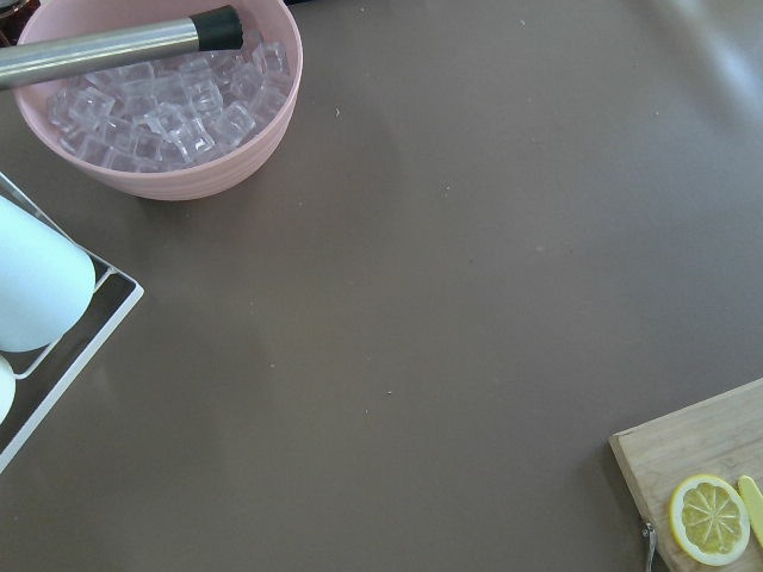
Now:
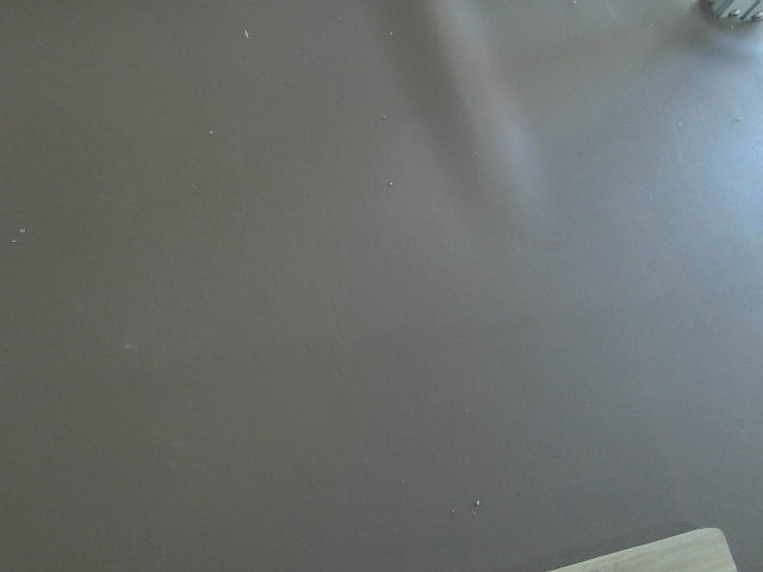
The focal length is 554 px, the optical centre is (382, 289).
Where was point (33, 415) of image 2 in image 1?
[503, 296]
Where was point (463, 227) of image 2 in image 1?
[715, 135]
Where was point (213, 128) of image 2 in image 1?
[529, 97]
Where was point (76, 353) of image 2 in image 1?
[510, 257]
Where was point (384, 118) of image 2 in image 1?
[636, 65]
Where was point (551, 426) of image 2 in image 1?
out of view
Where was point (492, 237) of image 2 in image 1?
[737, 139]
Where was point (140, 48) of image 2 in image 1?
[461, 49]
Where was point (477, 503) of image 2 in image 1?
out of view
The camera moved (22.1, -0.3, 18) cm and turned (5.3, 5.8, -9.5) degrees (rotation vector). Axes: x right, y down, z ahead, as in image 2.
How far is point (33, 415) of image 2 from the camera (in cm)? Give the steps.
Same point in image 1: (503, 296)
Lens distortion: small
Corrected for the turn = (503, 296) rotated by (-5.3, -5.8, 9.5) degrees = (439, 362)
Disparity in x = 439 - 33 = 406 px
Pixels from centre = 439 - 382 = 57 px
Depth = (focal length * move right - pixels from centre * move ahead) / disparity = (554 * 22.1 - 57 * 18) / 406 = (12243.4 - 1026) / 406 = 11217.4 / 406 = 27.6 cm
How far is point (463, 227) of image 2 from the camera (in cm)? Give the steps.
Same point in image 1: (715, 135)
Lens distortion: small
Corrected for the turn = (715, 135) rotated by (-5.3, -5.8, 9.5) degrees = (653, 244)
Disparity in x = 653 - 463 = 190 px
Pixels from centre = 653 - 382 = 271 px
Depth = (focal length * move right - pixels from centre * move ahead) / disparity = (554 * 22.1 - 271 * 18) / 190 = (12243.4 - 4878) / 190 = 7365.4 / 190 = 38.8 cm
